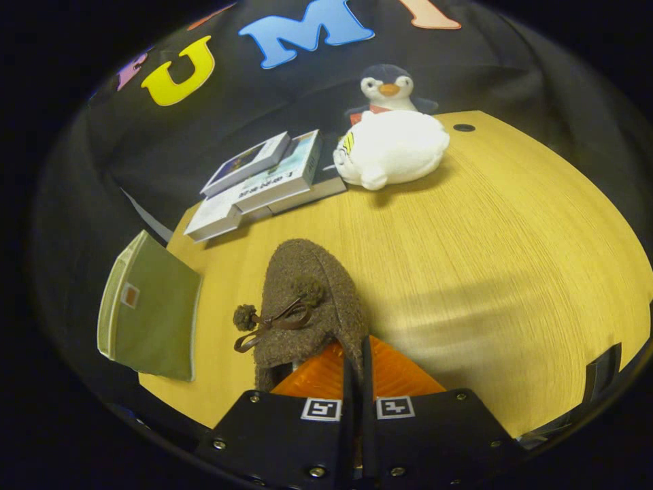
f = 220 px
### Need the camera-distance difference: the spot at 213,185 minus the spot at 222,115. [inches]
-3.0 inches.

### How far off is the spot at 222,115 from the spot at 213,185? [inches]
13.4 inches.

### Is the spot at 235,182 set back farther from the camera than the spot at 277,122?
No.

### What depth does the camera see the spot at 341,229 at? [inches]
12.9 inches.

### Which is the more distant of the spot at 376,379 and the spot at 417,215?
The spot at 417,215.

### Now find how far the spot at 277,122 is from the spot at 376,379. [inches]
29.8 inches.

